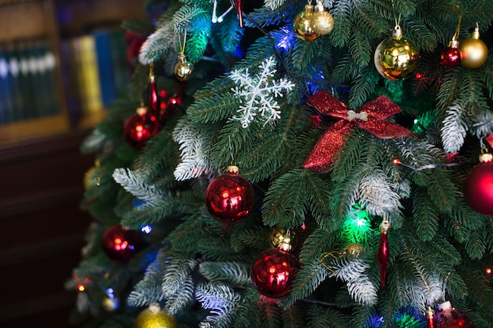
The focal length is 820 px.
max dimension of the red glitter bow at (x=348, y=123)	142 millimetres
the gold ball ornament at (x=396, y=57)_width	54 millimetres
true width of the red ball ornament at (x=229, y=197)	62 millimetres
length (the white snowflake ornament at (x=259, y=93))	96 millimetres
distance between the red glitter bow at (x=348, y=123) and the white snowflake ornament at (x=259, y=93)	122 millimetres
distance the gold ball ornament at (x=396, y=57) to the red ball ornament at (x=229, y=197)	270 millimetres
